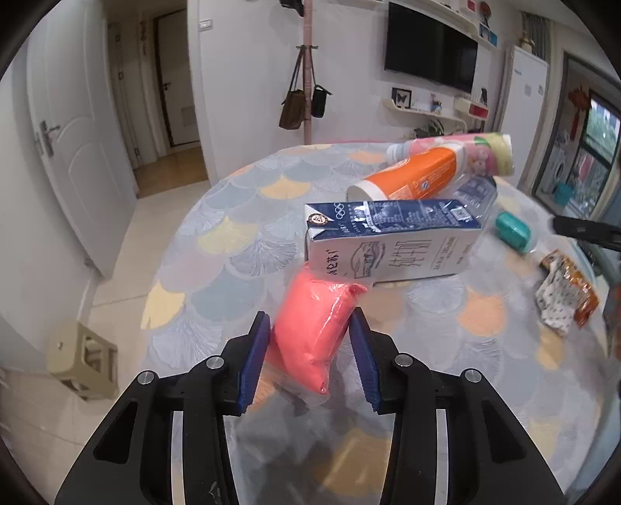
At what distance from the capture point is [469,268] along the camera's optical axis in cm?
19.2

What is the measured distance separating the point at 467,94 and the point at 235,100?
2.168 m

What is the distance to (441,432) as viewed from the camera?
99mm

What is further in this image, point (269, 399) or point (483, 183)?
point (483, 183)

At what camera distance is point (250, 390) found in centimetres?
7.4

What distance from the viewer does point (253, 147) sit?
5.177ft

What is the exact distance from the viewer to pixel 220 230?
8.88 inches

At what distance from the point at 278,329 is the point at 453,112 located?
8.537 feet

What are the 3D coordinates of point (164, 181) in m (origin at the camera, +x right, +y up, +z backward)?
(-1.416, 0.740, -1.919)

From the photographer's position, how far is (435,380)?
66 millimetres

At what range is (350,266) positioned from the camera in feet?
0.533

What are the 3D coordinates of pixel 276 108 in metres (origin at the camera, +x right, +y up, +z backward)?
(-0.234, 1.028, -1.415)

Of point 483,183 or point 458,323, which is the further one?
point 483,183

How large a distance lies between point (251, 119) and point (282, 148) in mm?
331

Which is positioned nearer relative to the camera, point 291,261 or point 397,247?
point 397,247

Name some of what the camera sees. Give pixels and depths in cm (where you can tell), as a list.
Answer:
- beige stool [82, 361]
- orange bottle [415, 171]: 18.3 cm
- blue-and-white milk carton [388, 241]: 15.2 cm
- soft pink packet [314, 326]: 11.0 cm
- clear bottle [477, 190]
- fan-patterned cloth [241, 241]: 21.4 cm

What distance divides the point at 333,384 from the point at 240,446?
7.0 cm

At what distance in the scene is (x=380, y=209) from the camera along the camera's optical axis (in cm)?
16.0
